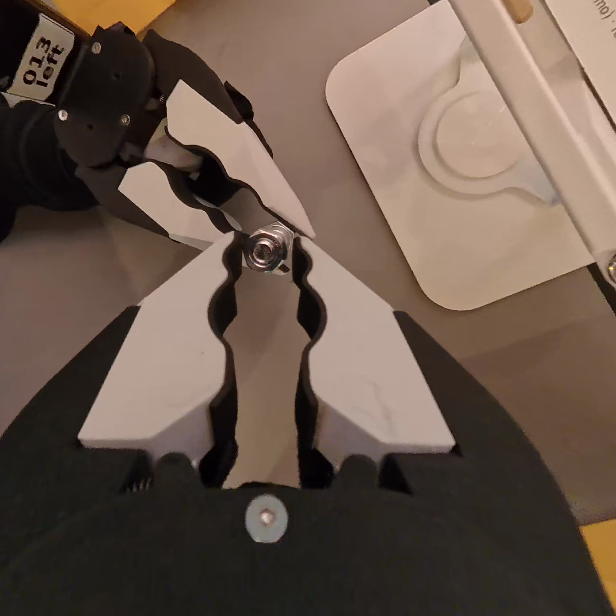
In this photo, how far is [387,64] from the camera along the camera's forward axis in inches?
11.03

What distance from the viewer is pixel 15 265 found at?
34.8 cm

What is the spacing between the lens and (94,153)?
0.567 feet

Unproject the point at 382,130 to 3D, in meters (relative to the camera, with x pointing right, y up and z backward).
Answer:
(0.059, 0.146, -0.283)

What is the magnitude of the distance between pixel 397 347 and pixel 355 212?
22.5cm

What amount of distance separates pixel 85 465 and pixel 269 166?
0.470 feet

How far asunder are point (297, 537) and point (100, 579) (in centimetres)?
2.5

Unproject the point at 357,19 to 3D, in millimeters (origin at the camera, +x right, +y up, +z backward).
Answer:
(41, 246, -285)

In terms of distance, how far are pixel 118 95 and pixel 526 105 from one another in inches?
7.06

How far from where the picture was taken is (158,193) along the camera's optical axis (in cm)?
17.3

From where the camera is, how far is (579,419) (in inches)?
10.94

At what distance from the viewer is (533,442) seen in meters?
0.283

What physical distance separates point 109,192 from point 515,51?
186mm

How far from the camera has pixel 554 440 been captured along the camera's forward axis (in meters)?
0.281

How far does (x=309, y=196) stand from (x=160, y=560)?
0.930 ft

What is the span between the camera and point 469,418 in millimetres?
75

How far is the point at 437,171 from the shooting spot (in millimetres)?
275

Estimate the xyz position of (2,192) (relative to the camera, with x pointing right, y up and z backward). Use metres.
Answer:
(-0.284, 0.108, -0.288)
